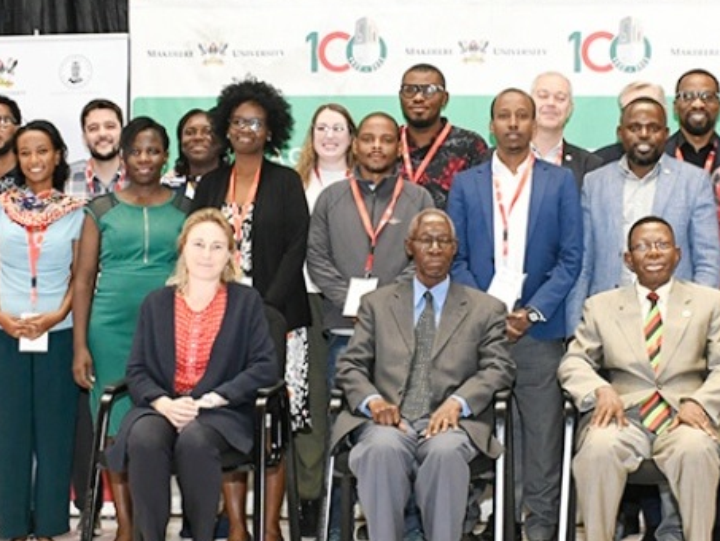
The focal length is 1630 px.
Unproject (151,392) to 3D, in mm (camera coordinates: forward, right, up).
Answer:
(4871, -616, -361)

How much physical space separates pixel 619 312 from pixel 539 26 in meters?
2.13

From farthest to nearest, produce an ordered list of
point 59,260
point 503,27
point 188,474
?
point 503,27 > point 59,260 > point 188,474

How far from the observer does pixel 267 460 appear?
5007mm

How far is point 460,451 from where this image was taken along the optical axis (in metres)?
4.53

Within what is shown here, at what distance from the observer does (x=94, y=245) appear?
5.55m

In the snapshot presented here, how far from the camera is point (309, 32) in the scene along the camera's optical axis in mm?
6661

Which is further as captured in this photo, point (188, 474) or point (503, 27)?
point (503, 27)

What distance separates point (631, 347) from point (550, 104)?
1.30 m

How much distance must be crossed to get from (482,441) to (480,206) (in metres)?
0.93

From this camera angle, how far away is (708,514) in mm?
4402

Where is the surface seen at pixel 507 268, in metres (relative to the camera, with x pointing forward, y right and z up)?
(5.22, 0.48, 0.01)

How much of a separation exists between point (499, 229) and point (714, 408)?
1022 mm

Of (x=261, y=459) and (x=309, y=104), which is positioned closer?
(x=261, y=459)

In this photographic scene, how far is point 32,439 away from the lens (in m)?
5.63

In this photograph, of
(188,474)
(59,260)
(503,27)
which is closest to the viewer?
(188,474)

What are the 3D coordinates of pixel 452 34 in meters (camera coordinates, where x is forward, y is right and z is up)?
(6.62, 0.38, 0.96)

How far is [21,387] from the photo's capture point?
18.4 feet

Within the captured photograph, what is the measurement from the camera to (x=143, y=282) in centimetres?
549

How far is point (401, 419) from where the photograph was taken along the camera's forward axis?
4699 mm

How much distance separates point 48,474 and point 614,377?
204cm

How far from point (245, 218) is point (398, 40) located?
4.97 feet

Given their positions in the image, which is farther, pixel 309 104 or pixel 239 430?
pixel 309 104
